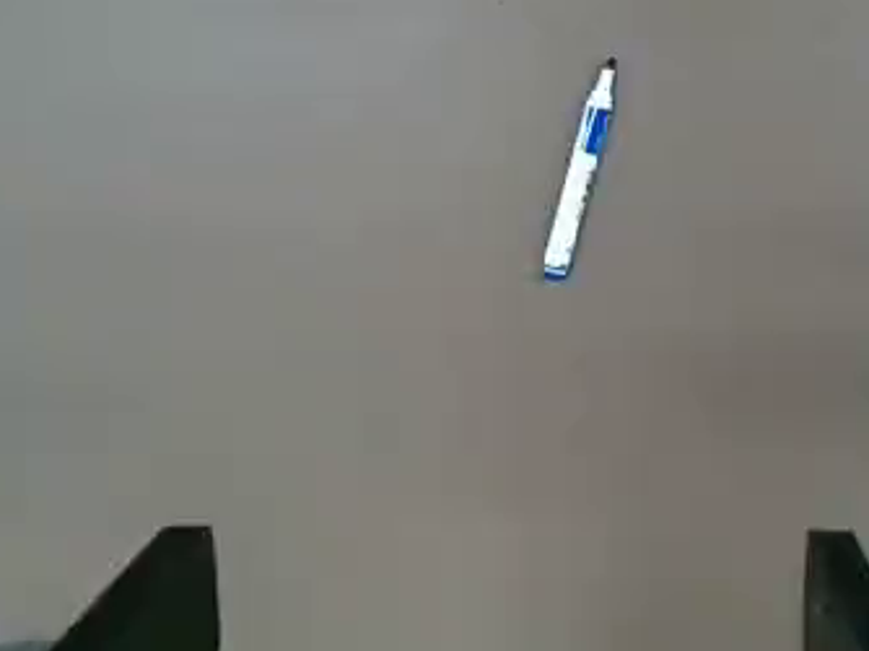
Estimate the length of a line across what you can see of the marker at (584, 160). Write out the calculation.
Physical size: about 13.7 cm
Opposite edges: (552, 282), (611, 61)
Size in pixels = sqrt((611 - 552)^2 + (282 - 61)^2) = 229 px
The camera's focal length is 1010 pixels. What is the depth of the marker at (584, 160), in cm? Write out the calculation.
Depth = focal length * physical size / size in pixels = 1010 * 13.7 / 229 = 60.4 cm
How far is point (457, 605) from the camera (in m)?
0.641
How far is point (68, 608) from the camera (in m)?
0.652
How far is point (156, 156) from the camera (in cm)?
62.1
